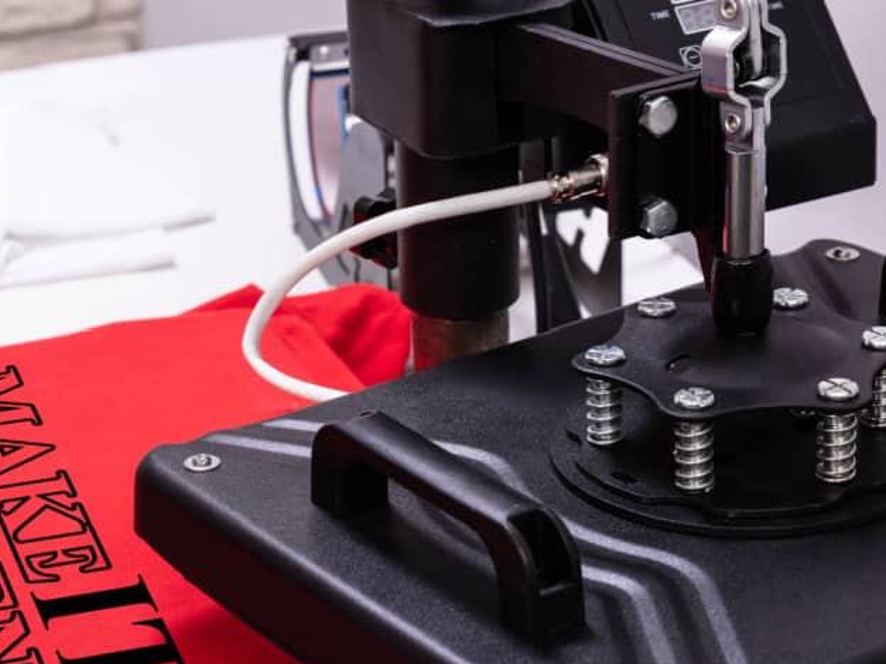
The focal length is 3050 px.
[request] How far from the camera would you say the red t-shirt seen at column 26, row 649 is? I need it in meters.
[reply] 1.292
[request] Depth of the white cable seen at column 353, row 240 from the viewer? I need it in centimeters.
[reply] 130.7
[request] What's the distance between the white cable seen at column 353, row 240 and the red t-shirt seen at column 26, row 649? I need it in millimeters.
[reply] 224
